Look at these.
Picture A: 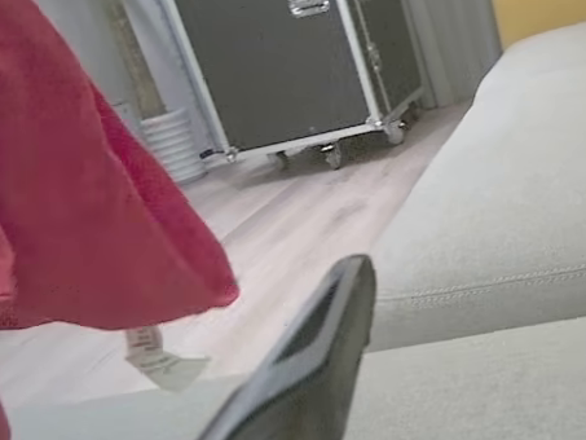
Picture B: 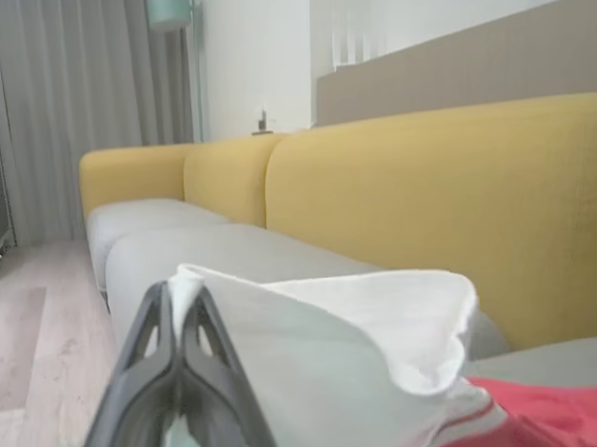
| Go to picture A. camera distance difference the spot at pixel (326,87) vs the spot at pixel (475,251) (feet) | 6.9 |
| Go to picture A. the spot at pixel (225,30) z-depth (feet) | 9.1 |
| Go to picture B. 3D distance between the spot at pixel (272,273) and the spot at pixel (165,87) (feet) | 9.8 |
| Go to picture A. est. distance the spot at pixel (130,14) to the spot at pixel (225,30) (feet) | 3.4 |
